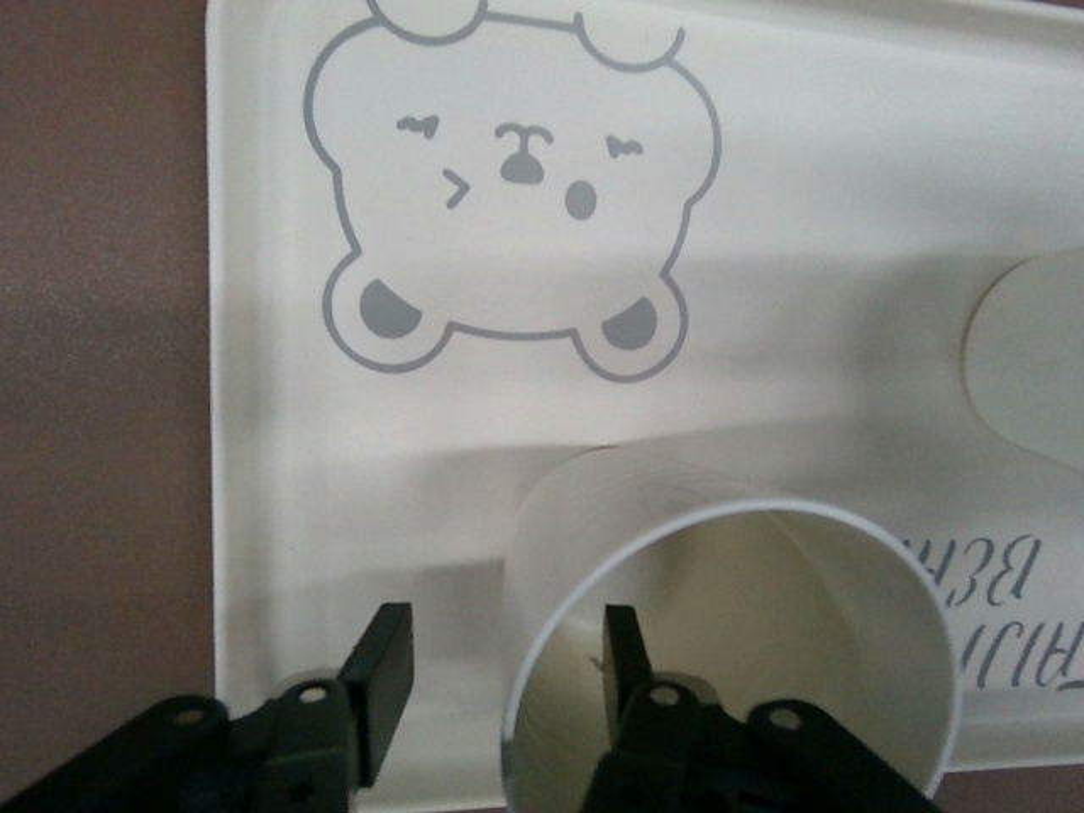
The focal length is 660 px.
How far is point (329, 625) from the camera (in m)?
0.17
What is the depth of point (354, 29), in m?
0.15
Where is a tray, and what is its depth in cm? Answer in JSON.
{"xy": [520, 236], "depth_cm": 16.6}
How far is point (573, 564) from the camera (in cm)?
10.6
